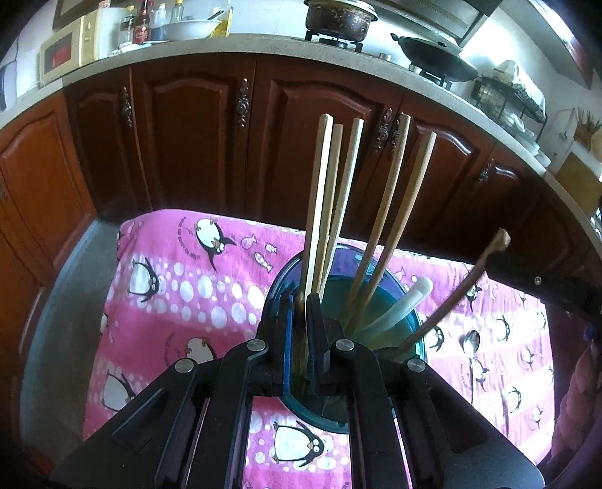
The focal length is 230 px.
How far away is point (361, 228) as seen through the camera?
2.835 ft

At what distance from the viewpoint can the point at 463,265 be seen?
0.307m

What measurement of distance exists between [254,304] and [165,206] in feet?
2.529

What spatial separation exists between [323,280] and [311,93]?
557 mm

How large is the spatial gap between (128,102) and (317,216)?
2.558 feet

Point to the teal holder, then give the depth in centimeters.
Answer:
(410, 327), 15.5 centimeters

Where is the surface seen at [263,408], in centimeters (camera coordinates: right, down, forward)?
(-3.3, 16.1, 18.9)

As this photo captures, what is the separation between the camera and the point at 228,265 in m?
0.258

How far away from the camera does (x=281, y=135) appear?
61.1 centimetres

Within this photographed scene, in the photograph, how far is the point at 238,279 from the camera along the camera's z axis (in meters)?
0.257

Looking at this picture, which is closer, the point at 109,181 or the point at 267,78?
the point at 267,78

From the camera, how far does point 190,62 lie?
0.425 metres

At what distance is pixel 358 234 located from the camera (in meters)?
0.887

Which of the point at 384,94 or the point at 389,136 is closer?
the point at 384,94

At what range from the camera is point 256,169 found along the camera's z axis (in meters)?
0.697

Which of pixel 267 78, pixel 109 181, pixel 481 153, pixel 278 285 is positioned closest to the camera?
pixel 278 285

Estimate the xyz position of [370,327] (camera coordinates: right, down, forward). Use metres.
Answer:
(0.057, 0.063, 0.167)

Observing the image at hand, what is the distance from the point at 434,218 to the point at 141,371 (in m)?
0.970
